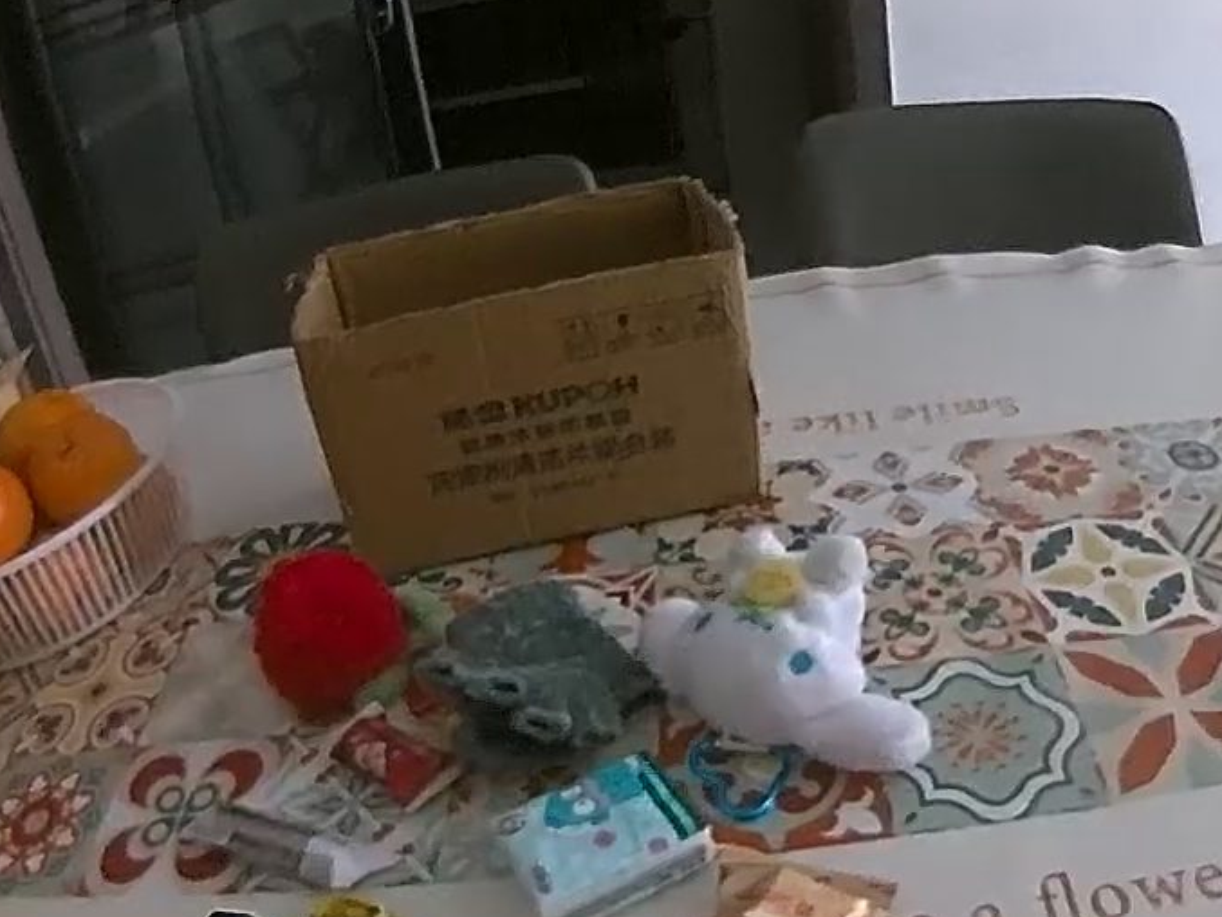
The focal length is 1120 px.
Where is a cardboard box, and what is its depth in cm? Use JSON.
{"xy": [526, 376], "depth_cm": 54.5}
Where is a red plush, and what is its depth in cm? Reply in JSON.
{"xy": [325, 636], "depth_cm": 49.2}
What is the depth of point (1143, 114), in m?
0.911
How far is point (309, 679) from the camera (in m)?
0.496
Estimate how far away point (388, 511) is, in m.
0.575
